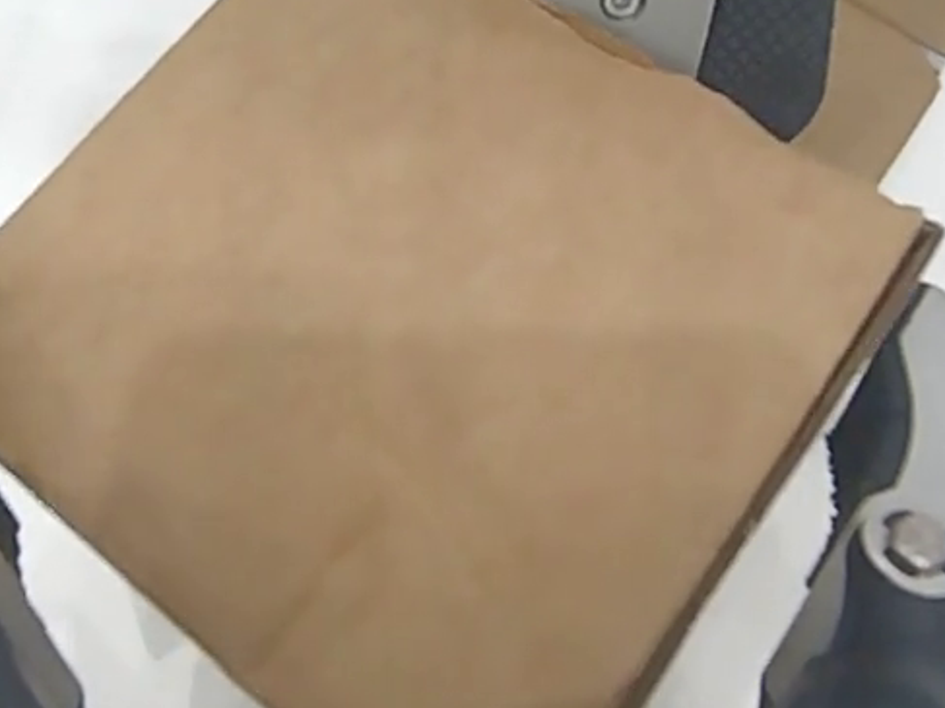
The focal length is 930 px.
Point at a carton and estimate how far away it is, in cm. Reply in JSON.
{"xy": [435, 544], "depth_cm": 8.4}
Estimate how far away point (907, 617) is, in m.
0.074
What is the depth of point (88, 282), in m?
0.098
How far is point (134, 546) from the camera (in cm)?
8.8
